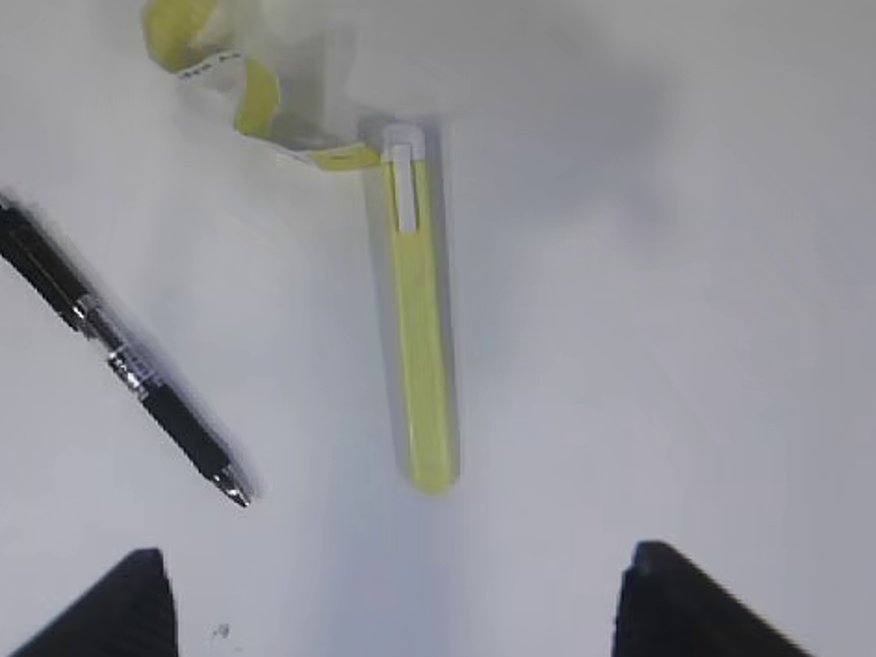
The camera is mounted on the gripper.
Q: To reach the black pen at 17,240, does the yellow-green pen at 405,151 need to go left or right, judging by the image?
A: Left
Q: i'm wondering: would 0.4 m forward take the fingertips past the yellow-green pen at 405,151? Answer yes or no.
A: Yes
